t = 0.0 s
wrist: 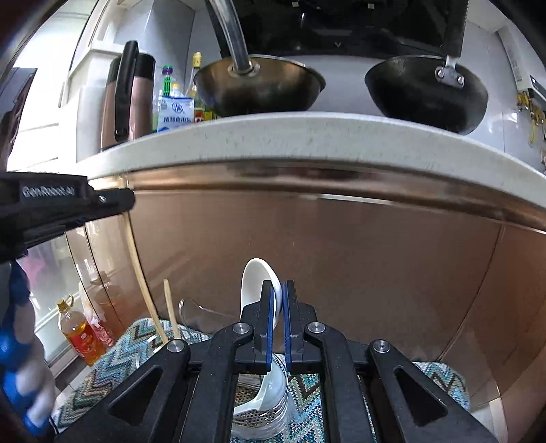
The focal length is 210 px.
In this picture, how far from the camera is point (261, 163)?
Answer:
206 mm.
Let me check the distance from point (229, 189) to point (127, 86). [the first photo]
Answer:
341 mm.
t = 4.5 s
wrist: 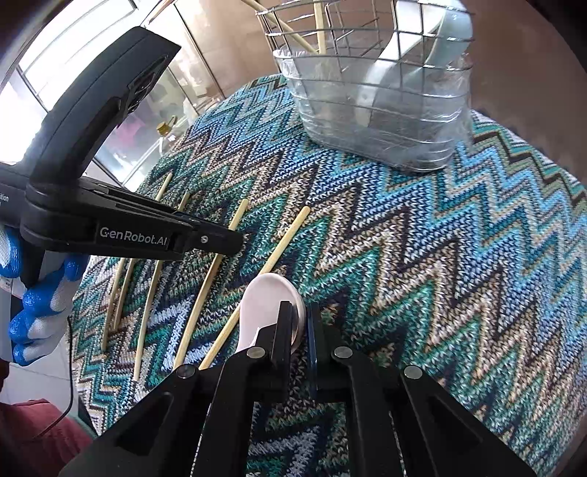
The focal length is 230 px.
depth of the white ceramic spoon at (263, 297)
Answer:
126 mm.
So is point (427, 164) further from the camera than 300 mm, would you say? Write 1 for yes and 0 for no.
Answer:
0
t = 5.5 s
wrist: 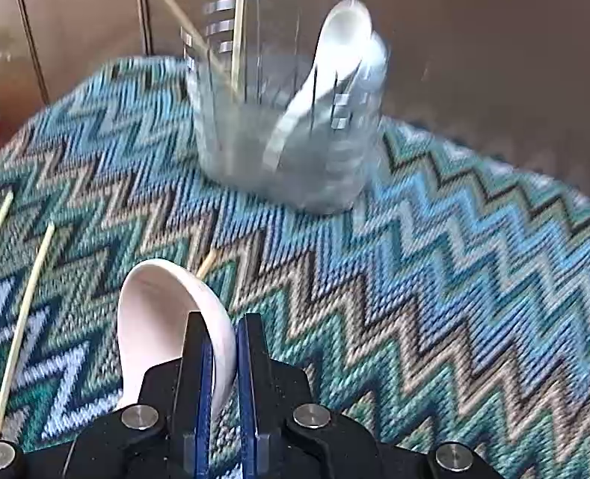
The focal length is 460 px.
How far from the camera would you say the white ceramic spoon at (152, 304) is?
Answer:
131 mm.
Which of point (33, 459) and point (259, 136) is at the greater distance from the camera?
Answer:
Point (259, 136).
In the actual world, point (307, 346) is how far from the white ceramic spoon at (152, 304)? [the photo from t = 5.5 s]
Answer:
175 mm.
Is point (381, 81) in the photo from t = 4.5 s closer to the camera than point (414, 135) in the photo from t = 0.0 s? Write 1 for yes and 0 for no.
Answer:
1
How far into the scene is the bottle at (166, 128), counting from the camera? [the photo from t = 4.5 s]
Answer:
654 mm.
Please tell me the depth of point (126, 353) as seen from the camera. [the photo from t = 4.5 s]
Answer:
154 mm.
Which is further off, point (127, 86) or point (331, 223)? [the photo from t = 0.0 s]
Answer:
Point (127, 86).
